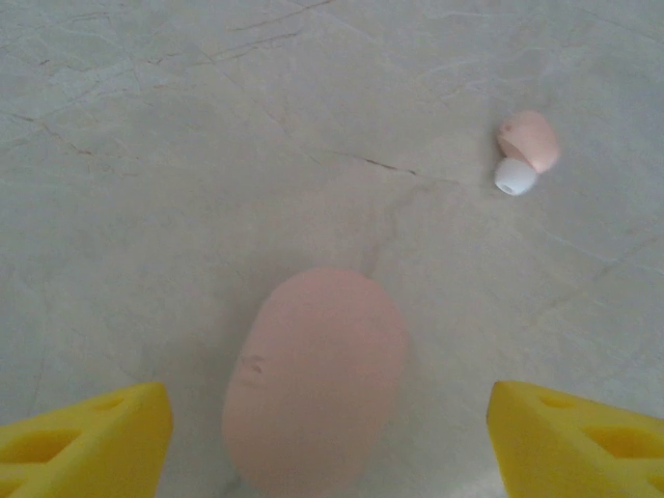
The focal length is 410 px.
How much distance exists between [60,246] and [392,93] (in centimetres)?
11.4

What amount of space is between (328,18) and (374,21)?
0.016 meters

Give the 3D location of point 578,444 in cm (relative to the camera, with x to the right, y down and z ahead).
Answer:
(3.9, 3.0, 6.2)

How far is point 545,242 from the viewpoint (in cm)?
14.1

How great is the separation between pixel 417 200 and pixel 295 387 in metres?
0.072

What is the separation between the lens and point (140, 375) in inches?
4.68

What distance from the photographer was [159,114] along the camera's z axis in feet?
0.412

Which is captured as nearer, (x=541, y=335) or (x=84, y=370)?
(x=84, y=370)

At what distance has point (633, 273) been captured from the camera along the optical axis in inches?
5.71

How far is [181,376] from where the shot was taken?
0.395ft

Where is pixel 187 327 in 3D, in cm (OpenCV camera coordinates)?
(-4.2, 2.3, 12.2)

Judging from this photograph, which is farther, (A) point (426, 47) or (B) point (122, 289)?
(A) point (426, 47)

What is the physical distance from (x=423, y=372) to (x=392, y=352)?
0.032m

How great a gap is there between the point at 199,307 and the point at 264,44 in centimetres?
8.7

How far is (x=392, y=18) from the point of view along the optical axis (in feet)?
0.458

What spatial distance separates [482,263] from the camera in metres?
0.137

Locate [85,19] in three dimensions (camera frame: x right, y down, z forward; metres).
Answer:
(-0.074, -0.072, 0.125)

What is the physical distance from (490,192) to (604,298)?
2.20 inches

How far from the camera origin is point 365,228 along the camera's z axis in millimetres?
132

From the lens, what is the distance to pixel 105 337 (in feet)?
0.388
